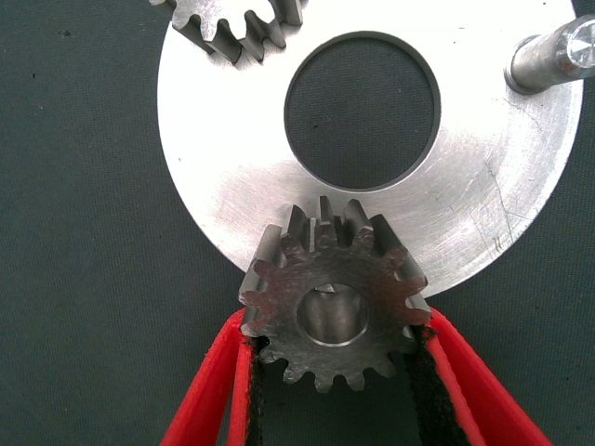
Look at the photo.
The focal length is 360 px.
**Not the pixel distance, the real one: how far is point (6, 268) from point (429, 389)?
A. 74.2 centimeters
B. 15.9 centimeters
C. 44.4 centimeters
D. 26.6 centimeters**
B

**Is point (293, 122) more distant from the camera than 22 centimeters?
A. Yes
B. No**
B

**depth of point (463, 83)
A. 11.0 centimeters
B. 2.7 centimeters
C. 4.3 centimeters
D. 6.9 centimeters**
A

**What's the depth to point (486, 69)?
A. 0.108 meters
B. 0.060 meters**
A

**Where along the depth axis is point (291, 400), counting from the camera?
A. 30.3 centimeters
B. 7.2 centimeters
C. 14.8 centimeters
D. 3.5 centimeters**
C

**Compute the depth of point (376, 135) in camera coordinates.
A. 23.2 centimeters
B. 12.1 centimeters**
B

